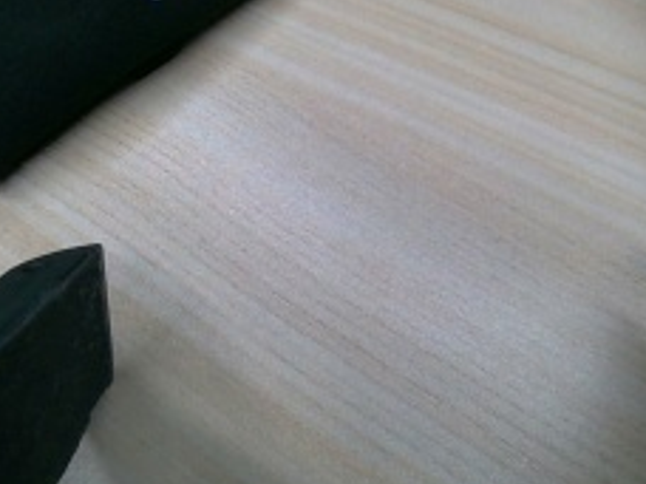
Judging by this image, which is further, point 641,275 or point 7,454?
point 641,275

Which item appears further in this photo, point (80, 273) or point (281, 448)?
point (281, 448)

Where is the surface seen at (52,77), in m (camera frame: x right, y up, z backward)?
(-0.052, 0.032, -0.117)

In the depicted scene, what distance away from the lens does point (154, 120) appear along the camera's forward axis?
0.401 feet

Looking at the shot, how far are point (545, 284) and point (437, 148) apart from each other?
0.03 m

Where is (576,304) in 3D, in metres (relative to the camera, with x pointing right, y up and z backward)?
(0.044, -0.011, -0.107)

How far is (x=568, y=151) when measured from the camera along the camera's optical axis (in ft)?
0.40

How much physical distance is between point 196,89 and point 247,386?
6.2cm

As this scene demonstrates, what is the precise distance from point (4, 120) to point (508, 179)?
0.313 ft

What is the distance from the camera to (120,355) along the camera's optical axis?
0.335ft

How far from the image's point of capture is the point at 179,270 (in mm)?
109

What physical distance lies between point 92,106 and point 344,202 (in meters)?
0.06

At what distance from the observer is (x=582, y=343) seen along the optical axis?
103mm

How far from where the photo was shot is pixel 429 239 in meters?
0.11

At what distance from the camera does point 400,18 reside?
0.442 feet

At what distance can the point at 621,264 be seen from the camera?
0.11 meters

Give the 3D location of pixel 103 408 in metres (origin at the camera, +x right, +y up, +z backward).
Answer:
(-0.035, -0.026, -0.098)

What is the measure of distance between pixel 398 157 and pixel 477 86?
2.5 centimetres

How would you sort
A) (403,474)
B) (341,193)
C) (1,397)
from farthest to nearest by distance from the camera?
(341,193), (403,474), (1,397)

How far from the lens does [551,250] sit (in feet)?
0.36

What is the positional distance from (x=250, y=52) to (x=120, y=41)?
1.04 inches

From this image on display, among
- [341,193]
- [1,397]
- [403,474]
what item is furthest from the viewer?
[341,193]
